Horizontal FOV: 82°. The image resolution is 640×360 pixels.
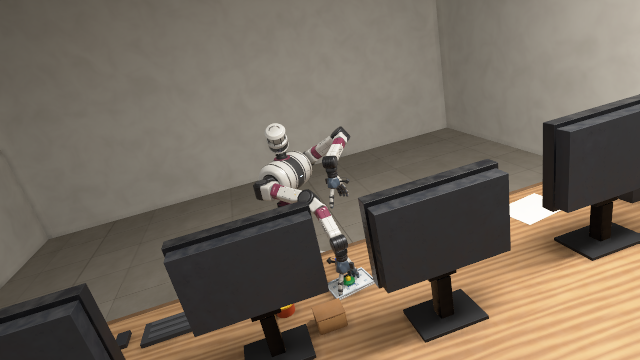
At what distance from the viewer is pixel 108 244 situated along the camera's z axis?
16.311 feet

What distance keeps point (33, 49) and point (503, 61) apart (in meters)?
6.22

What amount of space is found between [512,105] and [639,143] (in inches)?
148.06

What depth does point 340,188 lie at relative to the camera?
7.053 ft

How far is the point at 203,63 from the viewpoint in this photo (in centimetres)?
542.4

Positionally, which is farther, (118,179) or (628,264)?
(118,179)

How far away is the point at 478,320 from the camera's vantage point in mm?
1472

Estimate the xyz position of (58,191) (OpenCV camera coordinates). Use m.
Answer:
(-3.868, 0.170, 5.463)

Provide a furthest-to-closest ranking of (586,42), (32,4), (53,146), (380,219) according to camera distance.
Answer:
(53,146)
(32,4)
(586,42)
(380,219)

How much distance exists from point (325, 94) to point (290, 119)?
2.296ft

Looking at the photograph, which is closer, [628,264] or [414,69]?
[628,264]

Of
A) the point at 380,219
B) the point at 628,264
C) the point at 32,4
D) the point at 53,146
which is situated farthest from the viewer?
the point at 53,146

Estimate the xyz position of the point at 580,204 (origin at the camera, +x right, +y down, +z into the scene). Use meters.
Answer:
(1.102, 0.104, 1.562)

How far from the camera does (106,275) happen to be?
13.671 ft

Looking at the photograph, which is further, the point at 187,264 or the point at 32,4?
the point at 32,4

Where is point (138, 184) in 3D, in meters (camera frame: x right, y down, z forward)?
(-2.806, 0.070, 5.711)

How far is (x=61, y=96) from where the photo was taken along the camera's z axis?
16.771 feet

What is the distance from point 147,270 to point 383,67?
458.3cm

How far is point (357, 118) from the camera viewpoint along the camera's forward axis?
625.9 centimetres

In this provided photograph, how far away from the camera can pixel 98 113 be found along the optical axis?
5.29 m

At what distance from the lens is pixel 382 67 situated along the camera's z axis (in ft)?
20.01

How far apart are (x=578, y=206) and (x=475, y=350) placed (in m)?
0.76

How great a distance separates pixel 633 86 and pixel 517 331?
3282 millimetres
